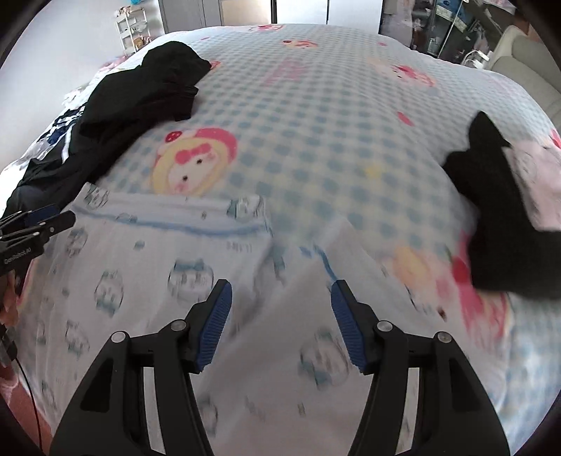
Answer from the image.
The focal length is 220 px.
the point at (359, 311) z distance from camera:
8 cm
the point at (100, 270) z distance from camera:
15 cm
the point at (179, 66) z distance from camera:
30 cm
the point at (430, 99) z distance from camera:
33 cm
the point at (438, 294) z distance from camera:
14 cm
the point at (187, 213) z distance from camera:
19 cm
